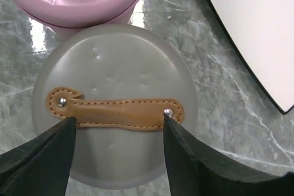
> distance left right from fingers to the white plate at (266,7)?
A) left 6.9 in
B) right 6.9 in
B
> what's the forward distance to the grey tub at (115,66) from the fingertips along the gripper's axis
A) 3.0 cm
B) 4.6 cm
A
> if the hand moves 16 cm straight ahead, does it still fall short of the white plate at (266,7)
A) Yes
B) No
A
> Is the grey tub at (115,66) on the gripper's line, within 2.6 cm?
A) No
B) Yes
B
